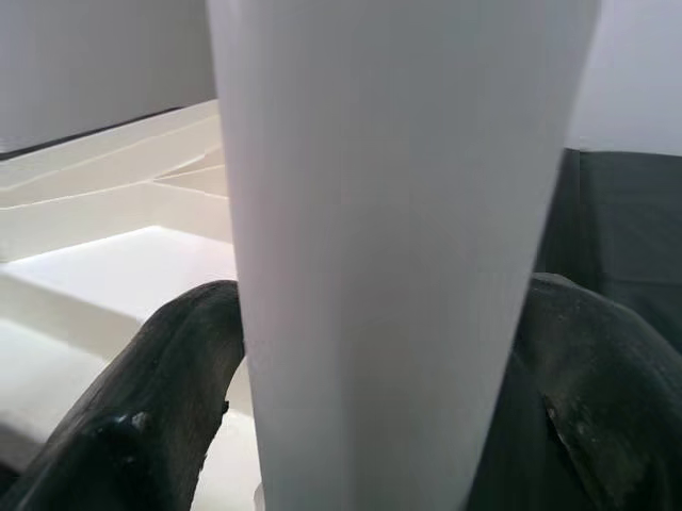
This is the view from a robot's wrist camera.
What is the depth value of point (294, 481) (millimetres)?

Its depth is about 69 mm.

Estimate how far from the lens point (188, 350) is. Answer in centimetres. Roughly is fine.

It's 7 cm away.

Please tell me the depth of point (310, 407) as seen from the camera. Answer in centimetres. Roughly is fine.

Somewhere near 6 cm.

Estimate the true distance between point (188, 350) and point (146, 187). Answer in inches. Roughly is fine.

It comes to 10 in.

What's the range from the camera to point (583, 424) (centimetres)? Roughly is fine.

Point (583, 424) sits about 6 cm away.

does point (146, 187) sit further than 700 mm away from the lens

no

